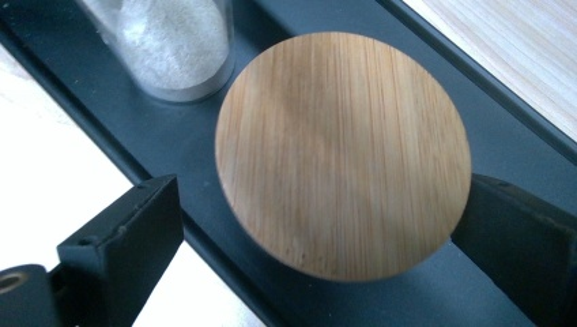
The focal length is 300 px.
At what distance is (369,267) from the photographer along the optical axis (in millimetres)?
68

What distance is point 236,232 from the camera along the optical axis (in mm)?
149

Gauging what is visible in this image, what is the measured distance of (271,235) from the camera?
0.222 feet

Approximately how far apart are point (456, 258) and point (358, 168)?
122 mm

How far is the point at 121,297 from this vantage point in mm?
62

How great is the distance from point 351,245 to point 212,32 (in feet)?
0.34

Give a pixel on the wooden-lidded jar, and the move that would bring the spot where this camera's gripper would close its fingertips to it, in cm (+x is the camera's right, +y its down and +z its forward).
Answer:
(344, 154), offset (0.6, -0.9, -3.7)

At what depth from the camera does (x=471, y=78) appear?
0.636ft

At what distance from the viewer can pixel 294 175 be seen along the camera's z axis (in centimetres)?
7.2

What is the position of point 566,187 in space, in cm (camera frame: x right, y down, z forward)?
(17.1, 1.5, 18.0)

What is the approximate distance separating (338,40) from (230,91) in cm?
3.5

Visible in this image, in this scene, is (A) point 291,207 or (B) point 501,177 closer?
(A) point 291,207

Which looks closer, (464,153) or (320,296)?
(464,153)

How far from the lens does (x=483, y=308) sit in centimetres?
15.3

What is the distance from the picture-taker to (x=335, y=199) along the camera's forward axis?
7.2cm

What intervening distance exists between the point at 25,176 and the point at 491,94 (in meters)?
0.28

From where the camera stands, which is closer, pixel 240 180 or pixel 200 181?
pixel 240 180

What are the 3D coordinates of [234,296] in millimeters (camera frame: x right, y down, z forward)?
(-28, 69, 153)
